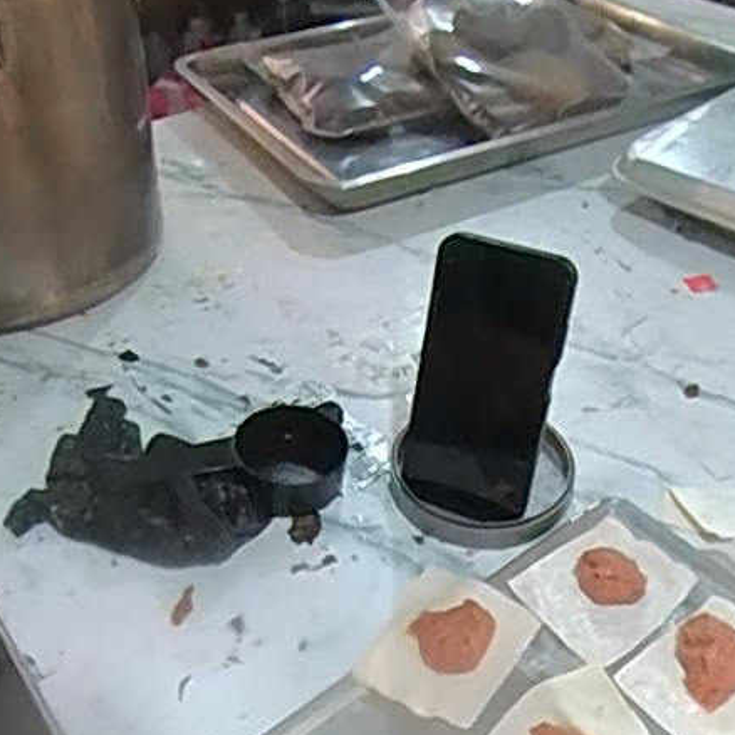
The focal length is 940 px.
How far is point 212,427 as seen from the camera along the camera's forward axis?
0.66 m

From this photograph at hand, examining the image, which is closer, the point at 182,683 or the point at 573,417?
the point at 182,683

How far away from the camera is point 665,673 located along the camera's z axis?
19.48 inches

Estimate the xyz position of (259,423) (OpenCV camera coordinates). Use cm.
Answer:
(-6.9, 3.6, 60.2)

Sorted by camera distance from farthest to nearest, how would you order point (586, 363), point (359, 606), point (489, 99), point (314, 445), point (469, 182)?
point (489, 99), point (469, 182), point (586, 363), point (314, 445), point (359, 606)

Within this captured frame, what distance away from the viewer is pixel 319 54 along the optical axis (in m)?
1.21

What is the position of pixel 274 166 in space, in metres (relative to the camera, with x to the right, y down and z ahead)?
(-0.100, -0.216, 1.008)

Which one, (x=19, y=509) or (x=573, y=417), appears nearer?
(x=19, y=509)

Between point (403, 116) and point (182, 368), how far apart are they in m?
0.47

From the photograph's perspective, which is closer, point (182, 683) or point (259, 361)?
point (182, 683)

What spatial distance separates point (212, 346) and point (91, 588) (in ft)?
0.77

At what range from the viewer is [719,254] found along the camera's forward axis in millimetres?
836

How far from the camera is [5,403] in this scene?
68.4 centimetres

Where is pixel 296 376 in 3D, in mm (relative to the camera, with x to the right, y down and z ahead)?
(-54, 7, 712)

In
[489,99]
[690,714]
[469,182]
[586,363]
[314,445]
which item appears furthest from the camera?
[489,99]

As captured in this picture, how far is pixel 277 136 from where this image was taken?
104.7cm

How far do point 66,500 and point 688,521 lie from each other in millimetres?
385

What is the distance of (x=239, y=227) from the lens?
893 mm

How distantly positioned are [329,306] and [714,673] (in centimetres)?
41.4

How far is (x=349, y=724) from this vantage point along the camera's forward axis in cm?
47.2

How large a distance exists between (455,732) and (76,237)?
50.1 cm

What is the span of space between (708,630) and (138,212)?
54.0 cm

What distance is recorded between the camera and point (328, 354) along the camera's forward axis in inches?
28.62
